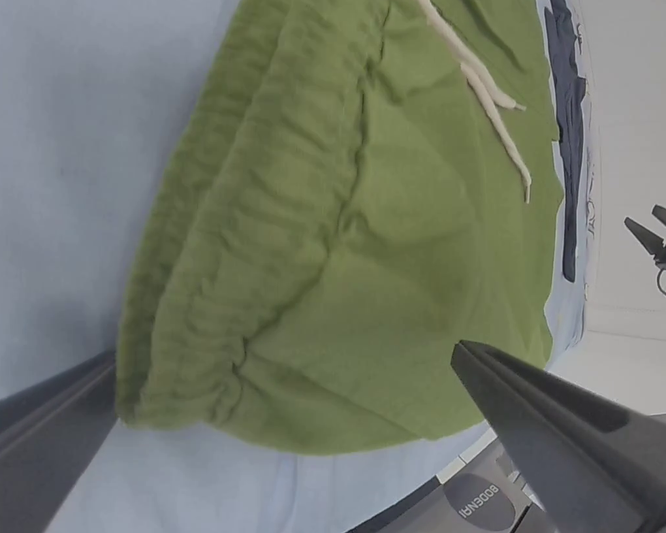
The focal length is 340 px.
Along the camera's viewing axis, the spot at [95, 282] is 7.4 cm out.
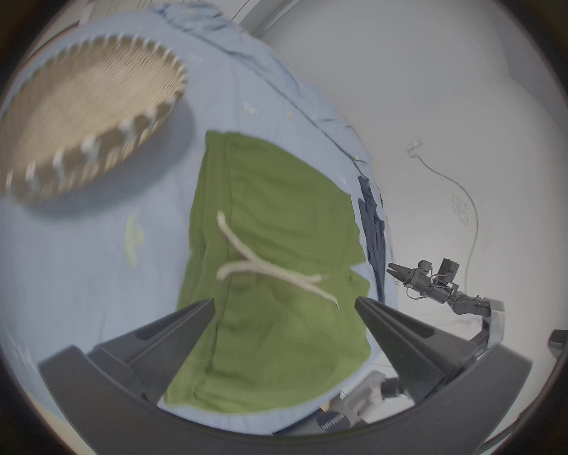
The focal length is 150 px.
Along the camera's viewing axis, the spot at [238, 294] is 14.8 cm out.
